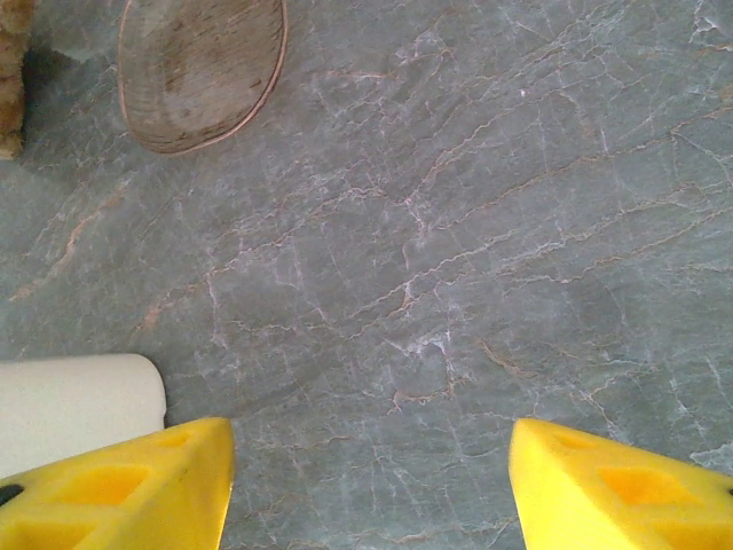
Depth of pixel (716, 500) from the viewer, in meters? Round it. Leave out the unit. 0.06
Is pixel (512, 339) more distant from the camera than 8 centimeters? Yes
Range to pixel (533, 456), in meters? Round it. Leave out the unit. 0.08
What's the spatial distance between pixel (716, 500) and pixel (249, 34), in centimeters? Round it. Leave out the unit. 32
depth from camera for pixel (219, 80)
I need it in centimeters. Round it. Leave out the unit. 30
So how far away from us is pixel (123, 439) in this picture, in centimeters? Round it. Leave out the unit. 27
